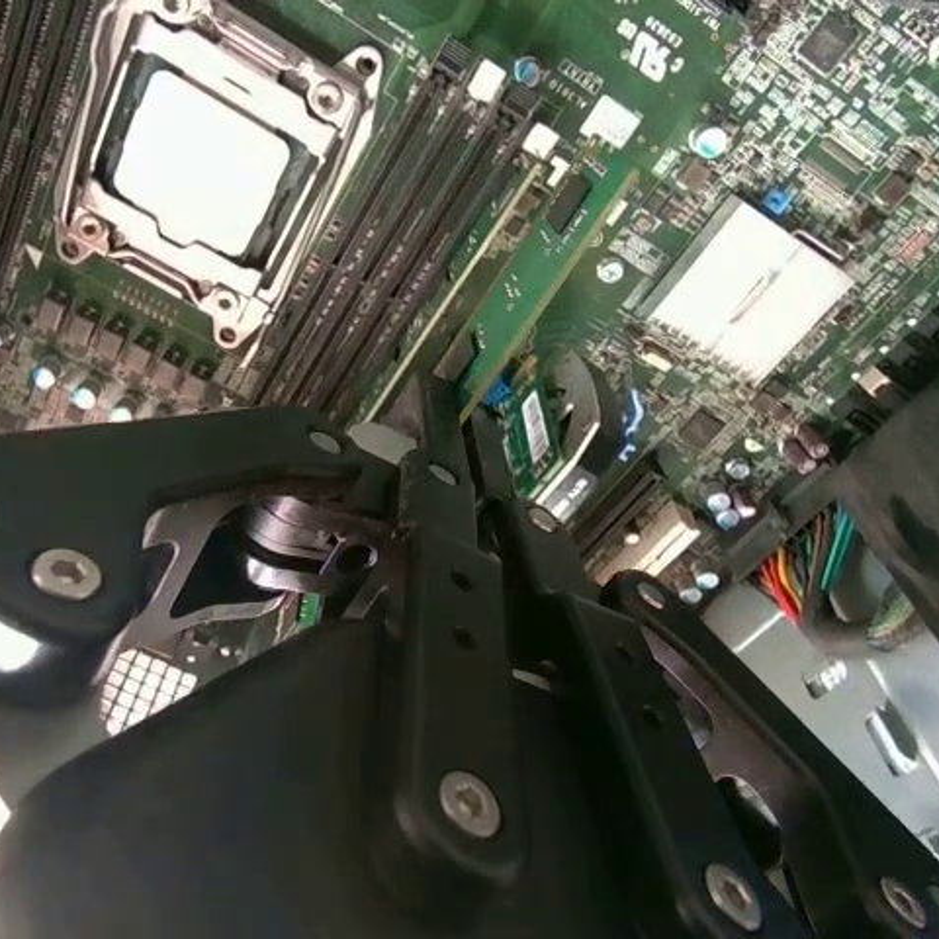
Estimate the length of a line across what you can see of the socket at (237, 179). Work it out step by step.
Actual span ≈ 7.8 cm
Edge pixels: (72, 128), (332, 208)
Apparent span = √((332 − 72)² + (208 − 128)²) = 272 px
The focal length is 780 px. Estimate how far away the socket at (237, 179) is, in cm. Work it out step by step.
Distance from the camera = focal length × actual span ÷ apparent span = 780 × 7.8 ÷ 272 = 22.4 cm
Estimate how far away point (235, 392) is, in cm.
27.0
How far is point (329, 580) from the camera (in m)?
0.12
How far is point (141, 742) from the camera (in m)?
0.07
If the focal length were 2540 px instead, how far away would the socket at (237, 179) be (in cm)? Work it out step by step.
Distance from the camera = focal length × actual span ÷ apparent span = 2540 × 7.8 ÷ 272 = 72.8 cm
